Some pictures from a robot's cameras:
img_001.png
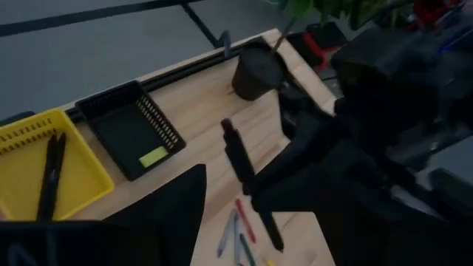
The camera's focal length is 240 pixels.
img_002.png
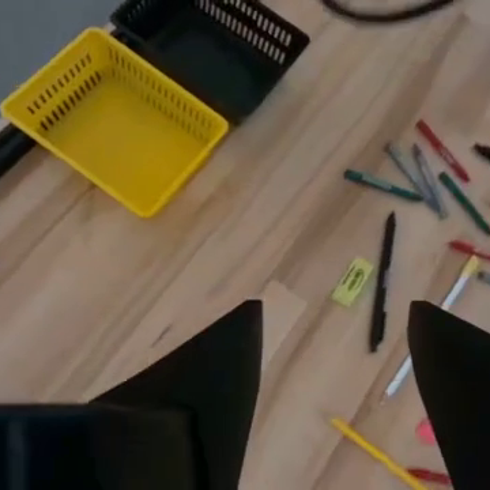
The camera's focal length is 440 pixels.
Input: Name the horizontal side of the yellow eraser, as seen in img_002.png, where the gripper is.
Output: left
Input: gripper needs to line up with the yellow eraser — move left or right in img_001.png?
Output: left
